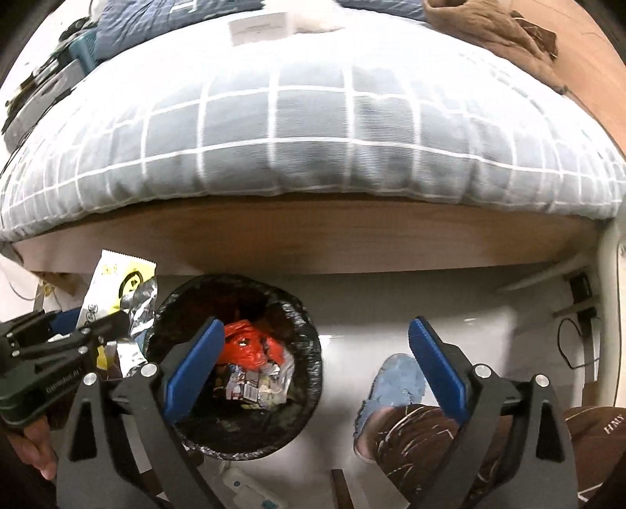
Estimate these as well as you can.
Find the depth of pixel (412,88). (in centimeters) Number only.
13.6
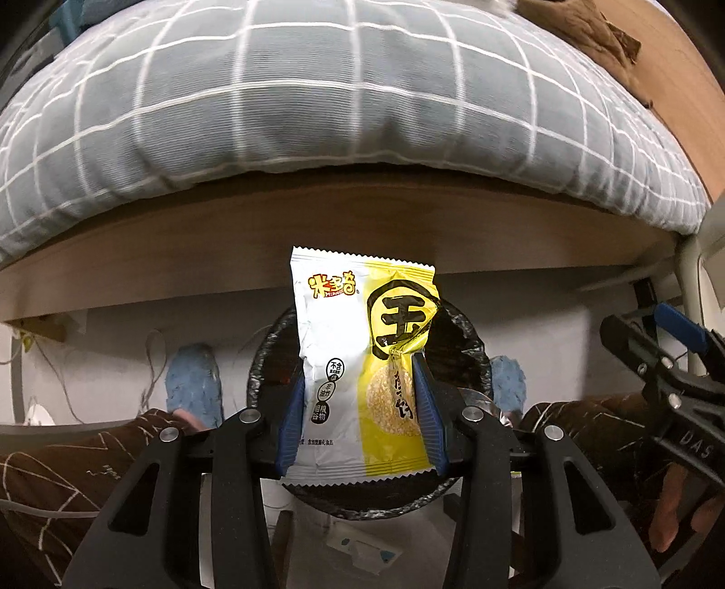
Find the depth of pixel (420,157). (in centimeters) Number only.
12.0
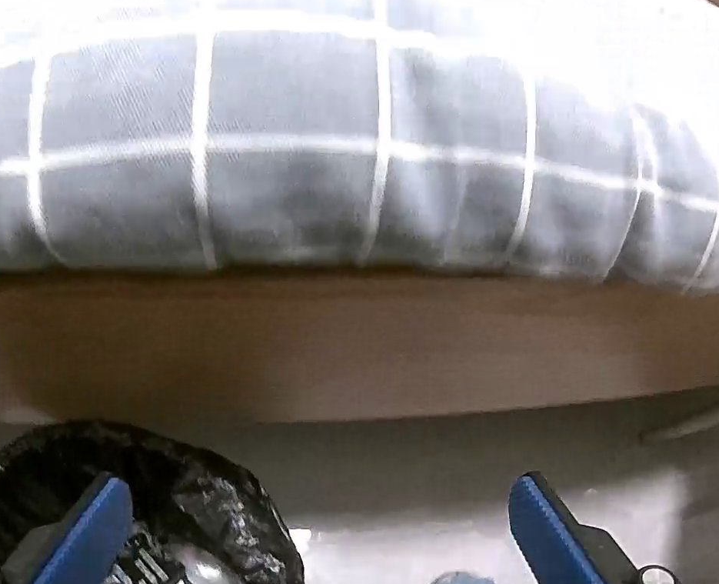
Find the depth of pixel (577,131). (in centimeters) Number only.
13.7
